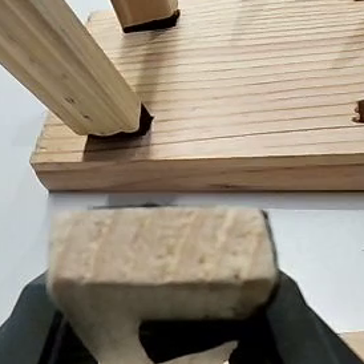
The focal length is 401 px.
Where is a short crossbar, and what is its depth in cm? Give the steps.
Location: (161, 276)
Edges: (58, 308), (267, 301)
Size in pixels = sqrt((267 - 58)**2 + (308 - 301)**2) = 209 px
Physical size ~ 3.1 cm
Distance = focal length * physical size / size in pixels = 401 * 3.1 / 209 = 5.9 cm
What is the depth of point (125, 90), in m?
0.189
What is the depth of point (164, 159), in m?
0.199
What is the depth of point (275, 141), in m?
0.187
